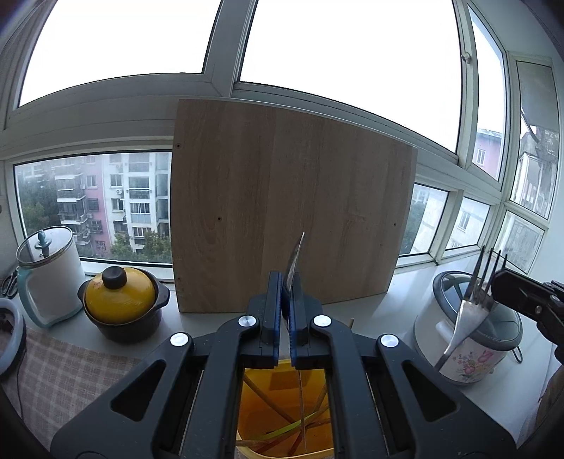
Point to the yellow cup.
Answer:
(282, 420)

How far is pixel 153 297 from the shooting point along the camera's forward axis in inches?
12.80

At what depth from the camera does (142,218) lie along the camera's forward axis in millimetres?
445

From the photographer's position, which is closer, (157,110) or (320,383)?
(320,383)

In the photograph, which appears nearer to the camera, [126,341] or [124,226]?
[126,341]

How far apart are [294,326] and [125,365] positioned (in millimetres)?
374

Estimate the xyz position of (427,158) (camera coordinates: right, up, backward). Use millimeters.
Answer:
(423, 190, -514)

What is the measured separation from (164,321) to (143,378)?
402 mm

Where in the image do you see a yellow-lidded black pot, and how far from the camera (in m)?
(122, 304), 0.266 m

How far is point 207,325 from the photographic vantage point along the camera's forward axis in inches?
15.04

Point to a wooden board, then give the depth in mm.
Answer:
[289,219], 409 mm

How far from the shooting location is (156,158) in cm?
39.9

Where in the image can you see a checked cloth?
(63, 381)

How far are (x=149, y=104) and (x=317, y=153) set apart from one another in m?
0.330

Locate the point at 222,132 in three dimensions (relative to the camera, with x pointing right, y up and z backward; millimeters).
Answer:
(-100, 150, -330)

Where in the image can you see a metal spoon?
[294,258]

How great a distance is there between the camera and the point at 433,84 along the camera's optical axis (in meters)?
0.517

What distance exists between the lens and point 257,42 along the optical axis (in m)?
0.359

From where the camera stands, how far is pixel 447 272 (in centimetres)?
39.7

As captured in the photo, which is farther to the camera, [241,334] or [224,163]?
[224,163]

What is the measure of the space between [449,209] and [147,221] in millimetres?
1048

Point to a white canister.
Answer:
(49, 275)

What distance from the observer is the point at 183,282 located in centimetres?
38.1
